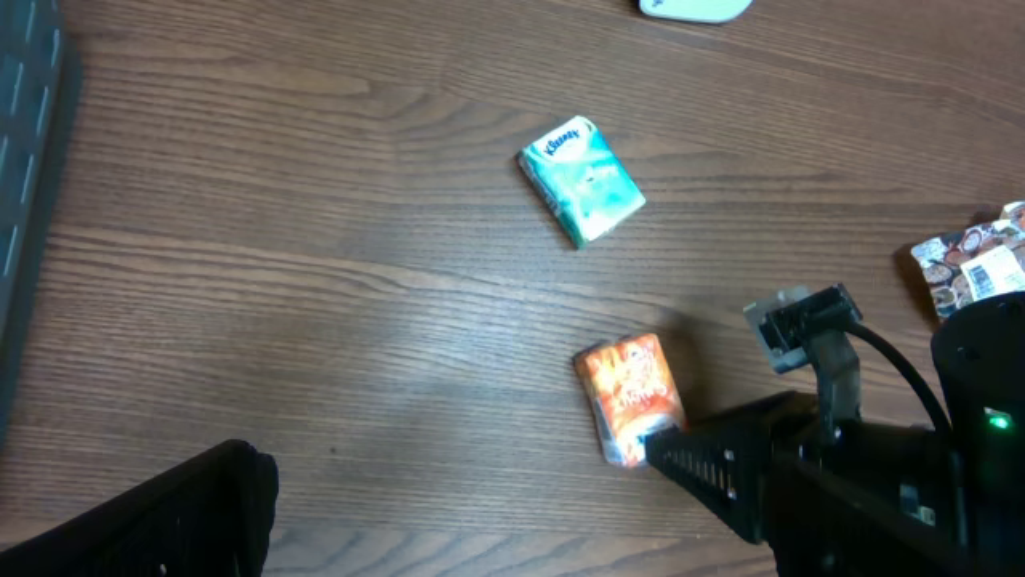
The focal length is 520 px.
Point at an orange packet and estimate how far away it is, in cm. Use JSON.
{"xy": [625, 374], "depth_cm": 32.8}
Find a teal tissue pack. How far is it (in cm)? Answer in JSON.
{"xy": [570, 165], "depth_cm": 33.7}
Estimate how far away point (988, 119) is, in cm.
46.3
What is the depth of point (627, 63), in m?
0.39
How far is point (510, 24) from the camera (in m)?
0.37
